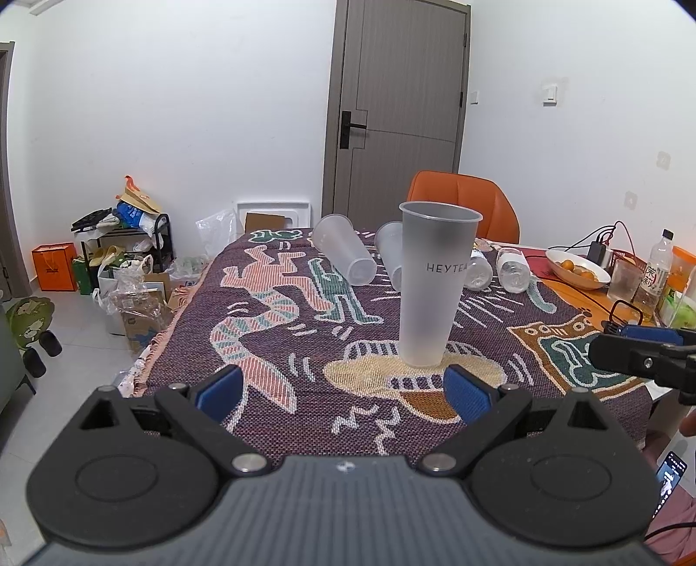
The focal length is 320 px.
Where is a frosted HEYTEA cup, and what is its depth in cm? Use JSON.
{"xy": [431, 283], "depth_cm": 30.5}
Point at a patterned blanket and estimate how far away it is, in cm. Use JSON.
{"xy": [279, 314], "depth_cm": 43.6}
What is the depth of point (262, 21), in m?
1.327
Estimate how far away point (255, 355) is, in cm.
35.3
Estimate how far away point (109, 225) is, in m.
1.530
